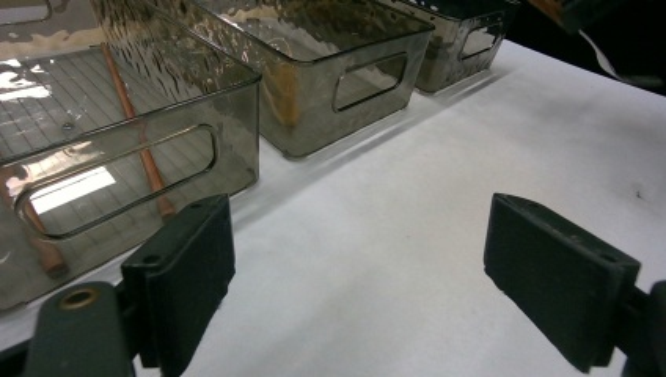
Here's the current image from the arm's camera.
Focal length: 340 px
In this picture, how far from the camera is the surface at (322, 181)?

24.3 centimetres

How far is the surface at (432, 66) from me, looking through this camera?

33.9 centimetres

Camera-to-surface at (544, 96) range?

39.9 centimetres

For my depth test, please say which of the surface at (542, 181) and the surface at (164, 248) is the farther object.

the surface at (542, 181)

What's the distance between the surface at (542, 181) and the surface at (164, 248)?

29.5 centimetres

Estimate depth: the surface at (112, 245).

17.0 centimetres

